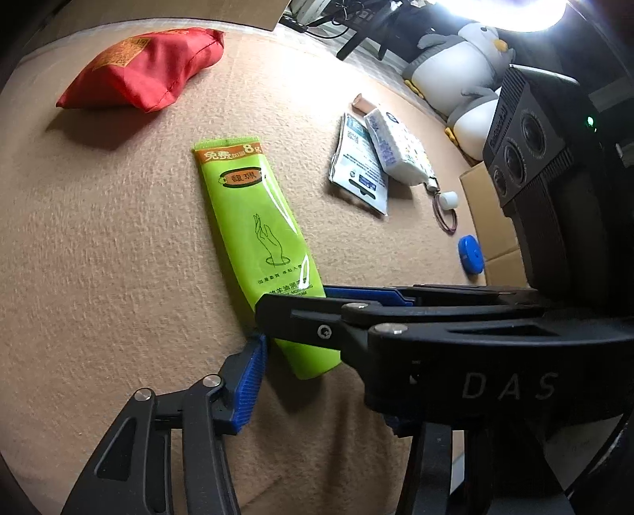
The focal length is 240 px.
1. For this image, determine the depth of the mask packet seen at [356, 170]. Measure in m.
0.194 m
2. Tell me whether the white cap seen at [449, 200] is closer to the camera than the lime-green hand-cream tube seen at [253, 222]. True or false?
False
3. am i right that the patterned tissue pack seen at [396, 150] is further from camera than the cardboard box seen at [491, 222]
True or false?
False
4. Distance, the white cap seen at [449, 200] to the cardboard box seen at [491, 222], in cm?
8.9 cm
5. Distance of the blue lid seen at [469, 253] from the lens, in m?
0.254 m
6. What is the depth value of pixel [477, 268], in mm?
255 mm
